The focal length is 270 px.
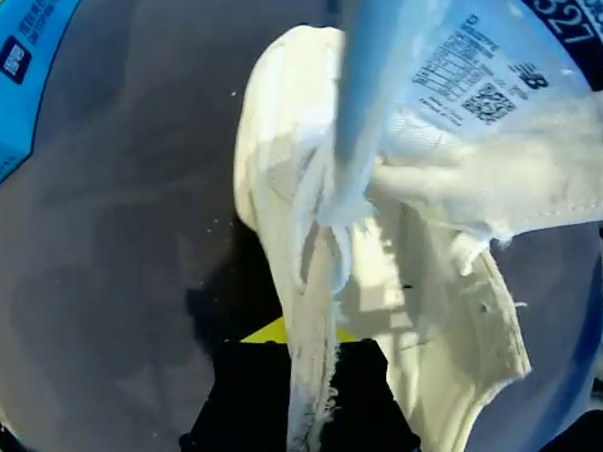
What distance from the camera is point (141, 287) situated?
0.16m

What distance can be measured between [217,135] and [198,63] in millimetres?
78

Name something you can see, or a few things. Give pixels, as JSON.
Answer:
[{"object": "white shoe", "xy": [312, 395]}]

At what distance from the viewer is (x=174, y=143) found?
17.2cm

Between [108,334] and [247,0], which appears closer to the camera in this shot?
[108,334]

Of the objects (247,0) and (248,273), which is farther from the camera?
(247,0)

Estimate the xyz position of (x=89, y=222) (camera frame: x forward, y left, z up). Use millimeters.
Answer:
(164, 171, 1)

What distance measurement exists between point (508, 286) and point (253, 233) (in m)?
0.21

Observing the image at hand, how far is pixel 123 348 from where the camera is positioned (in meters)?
0.15

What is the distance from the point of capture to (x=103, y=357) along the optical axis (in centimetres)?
15.2

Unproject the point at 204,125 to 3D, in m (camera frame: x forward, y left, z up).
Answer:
(0.174, 0.071, 0.072)

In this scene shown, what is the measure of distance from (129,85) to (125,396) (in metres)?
0.27

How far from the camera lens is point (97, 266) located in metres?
0.16

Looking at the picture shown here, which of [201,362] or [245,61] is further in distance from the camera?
[245,61]

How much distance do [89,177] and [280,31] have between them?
0.21 m

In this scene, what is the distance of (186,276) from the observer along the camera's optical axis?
16.3cm

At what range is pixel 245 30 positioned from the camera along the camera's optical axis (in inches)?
7.31

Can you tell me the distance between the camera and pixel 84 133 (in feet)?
0.56
